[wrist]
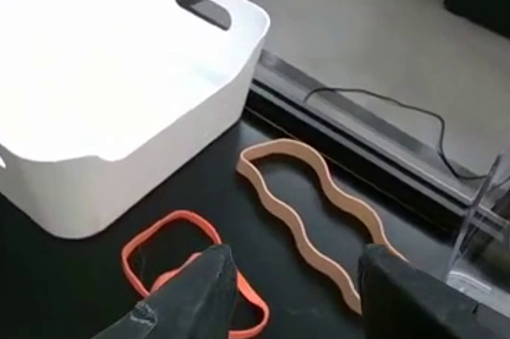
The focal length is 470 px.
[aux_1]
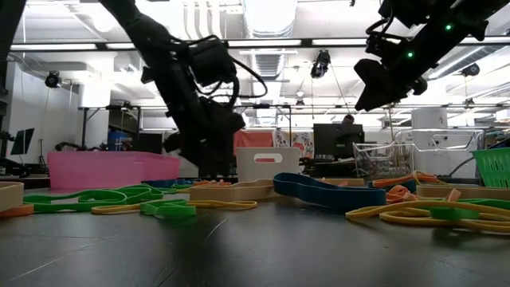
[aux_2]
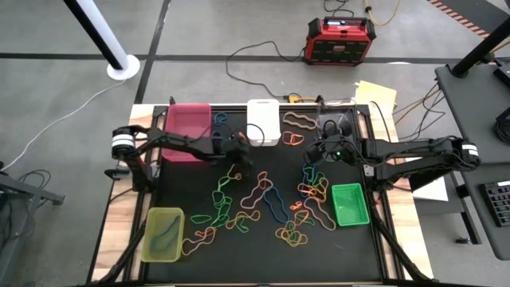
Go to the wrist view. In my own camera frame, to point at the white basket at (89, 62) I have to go up.
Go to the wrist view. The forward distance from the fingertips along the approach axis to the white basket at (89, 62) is 27 centimeters.
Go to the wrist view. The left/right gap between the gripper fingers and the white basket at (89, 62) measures 14 centimeters left.
